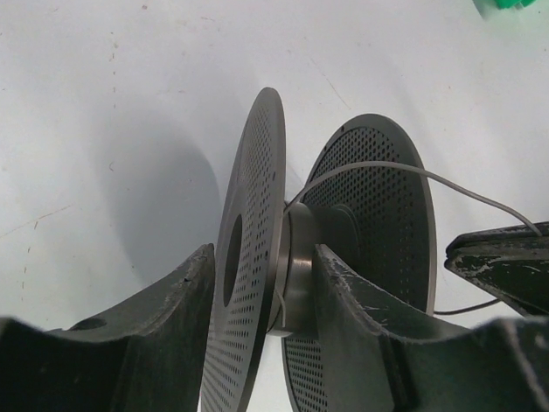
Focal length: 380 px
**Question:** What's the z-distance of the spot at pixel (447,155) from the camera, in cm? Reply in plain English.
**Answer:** Relative to the camera, the spot at pixel (447,155) sits at a depth of 39.6 cm.

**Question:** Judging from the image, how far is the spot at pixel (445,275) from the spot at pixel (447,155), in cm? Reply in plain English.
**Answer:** The spot at pixel (445,275) and the spot at pixel (447,155) are 12.5 cm apart.

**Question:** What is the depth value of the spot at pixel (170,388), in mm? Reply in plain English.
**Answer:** The spot at pixel (170,388) lies at roughly 83 mm from the camera.

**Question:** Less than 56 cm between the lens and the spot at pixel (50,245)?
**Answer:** yes

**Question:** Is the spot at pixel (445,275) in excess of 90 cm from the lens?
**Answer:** no

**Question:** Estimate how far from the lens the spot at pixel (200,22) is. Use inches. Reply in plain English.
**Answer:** Seen from the camera, the spot at pixel (200,22) lies at a depth of 14.0 in.

